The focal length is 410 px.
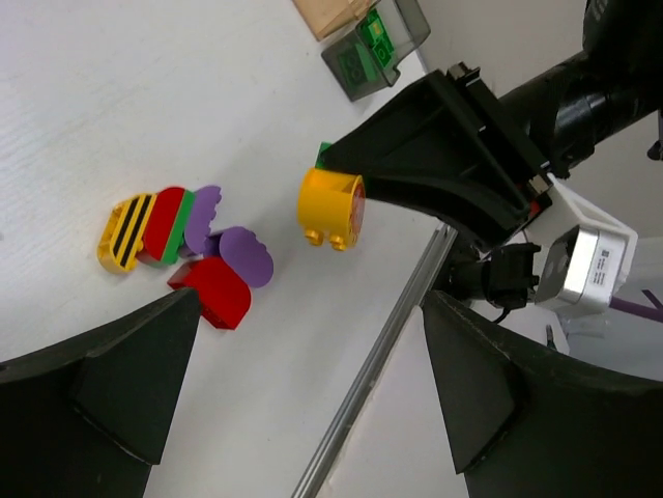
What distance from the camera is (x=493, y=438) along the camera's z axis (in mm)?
87

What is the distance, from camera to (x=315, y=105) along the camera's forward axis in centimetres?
48.9

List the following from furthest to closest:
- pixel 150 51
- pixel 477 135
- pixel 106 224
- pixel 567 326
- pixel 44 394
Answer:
pixel 567 326, pixel 150 51, pixel 106 224, pixel 477 135, pixel 44 394

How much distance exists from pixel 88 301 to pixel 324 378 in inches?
10.24

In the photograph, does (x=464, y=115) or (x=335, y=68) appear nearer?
(x=464, y=115)

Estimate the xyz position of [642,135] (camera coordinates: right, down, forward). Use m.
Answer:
(0.524, -0.192, 0.660)

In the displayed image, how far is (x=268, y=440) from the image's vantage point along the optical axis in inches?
15.83

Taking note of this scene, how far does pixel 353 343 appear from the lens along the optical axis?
1.638 ft

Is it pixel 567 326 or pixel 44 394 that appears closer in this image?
pixel 44 394

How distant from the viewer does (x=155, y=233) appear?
312mm

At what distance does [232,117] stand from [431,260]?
377 mm

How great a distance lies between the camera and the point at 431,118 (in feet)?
0.782

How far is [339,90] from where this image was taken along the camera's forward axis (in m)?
0.520

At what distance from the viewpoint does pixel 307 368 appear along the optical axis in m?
0.445

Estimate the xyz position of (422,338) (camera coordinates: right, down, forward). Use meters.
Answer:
(0.144, 0.125, 0.594)

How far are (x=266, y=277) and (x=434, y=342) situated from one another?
0.858ft

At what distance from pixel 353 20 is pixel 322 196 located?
0.321 m

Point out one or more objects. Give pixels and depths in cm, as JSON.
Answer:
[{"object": "white wrist-camera sticker", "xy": [600, 272], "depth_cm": 20.3}]
